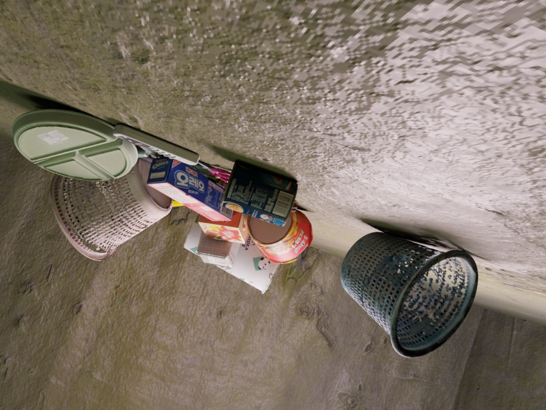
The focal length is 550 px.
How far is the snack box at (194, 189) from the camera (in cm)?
106.4
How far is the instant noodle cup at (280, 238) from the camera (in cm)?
123.9
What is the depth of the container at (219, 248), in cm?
131.2
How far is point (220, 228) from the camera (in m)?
1.192
